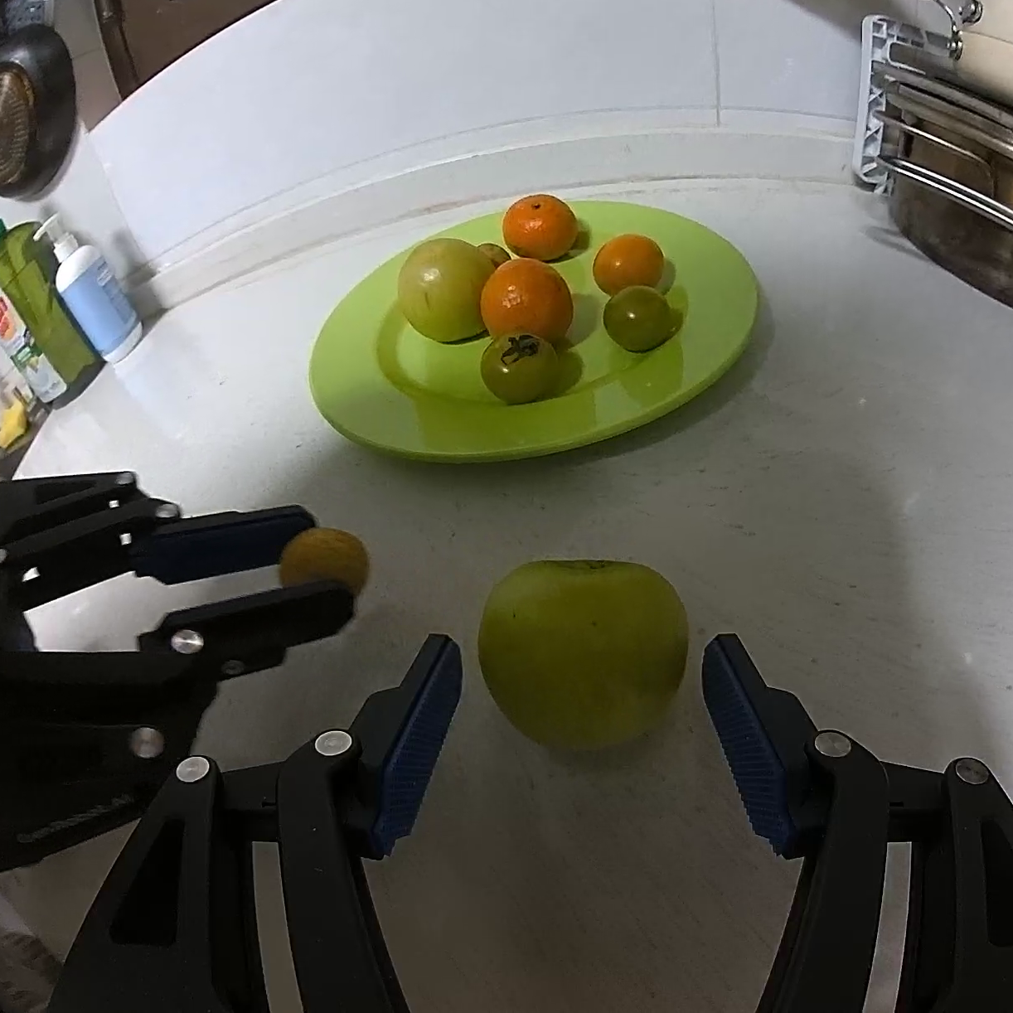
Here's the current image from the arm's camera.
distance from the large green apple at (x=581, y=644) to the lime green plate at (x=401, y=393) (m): 0.153
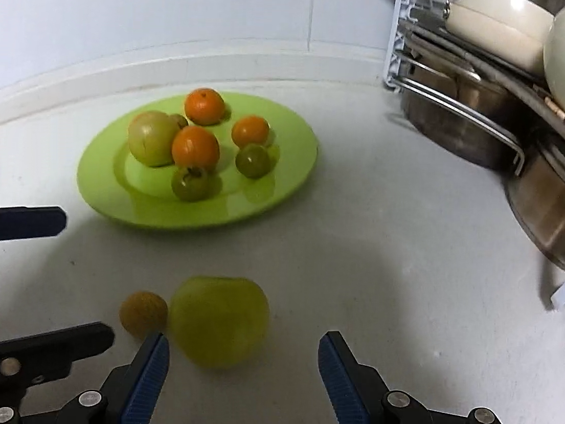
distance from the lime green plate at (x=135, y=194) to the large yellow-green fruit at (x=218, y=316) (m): 0.149
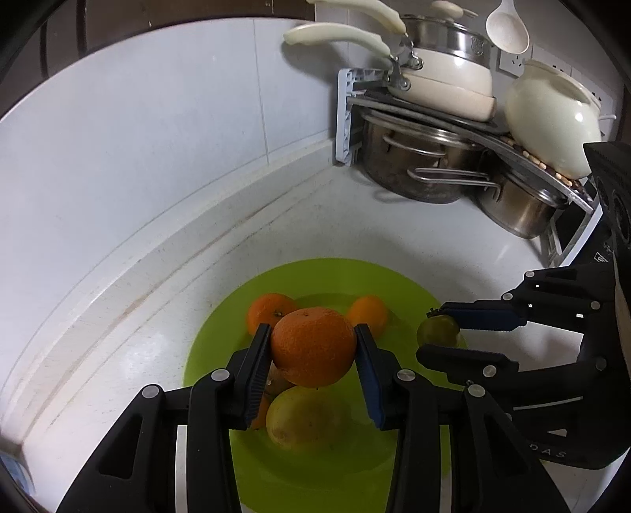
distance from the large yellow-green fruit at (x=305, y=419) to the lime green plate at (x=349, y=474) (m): 0.066
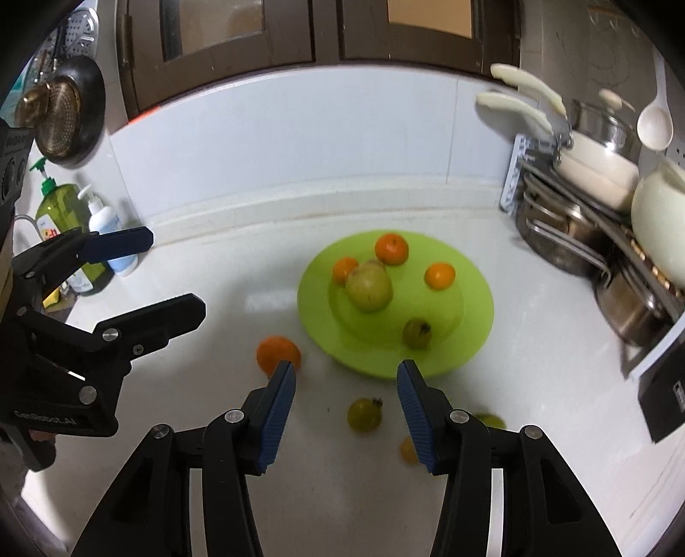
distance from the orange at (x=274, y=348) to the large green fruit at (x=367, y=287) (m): 0.106
